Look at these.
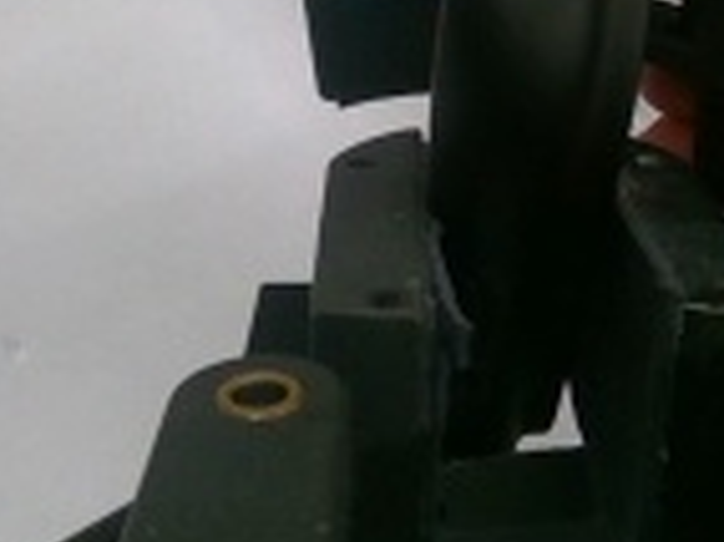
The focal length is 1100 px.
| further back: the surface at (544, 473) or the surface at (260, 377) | The surface at (544, 473). |
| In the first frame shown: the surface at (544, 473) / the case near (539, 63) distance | 3.7 centimeters. |
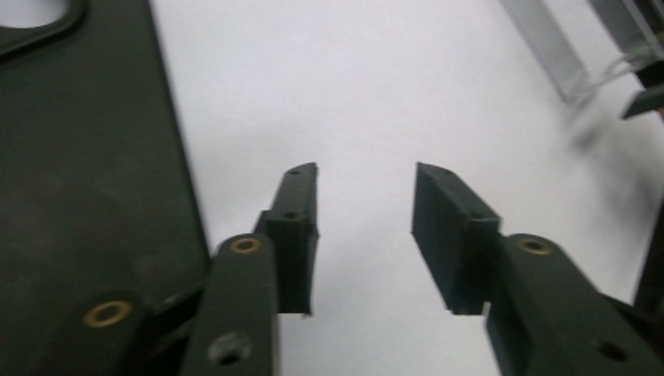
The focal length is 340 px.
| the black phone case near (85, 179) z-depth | 10.7 centimeters. |
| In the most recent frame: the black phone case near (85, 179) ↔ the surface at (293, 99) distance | 9.4 centimeters. |
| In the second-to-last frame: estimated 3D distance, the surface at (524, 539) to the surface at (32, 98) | 22.5 centimeters. |
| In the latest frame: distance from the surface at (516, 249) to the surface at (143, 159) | 11.5 centimeters. |
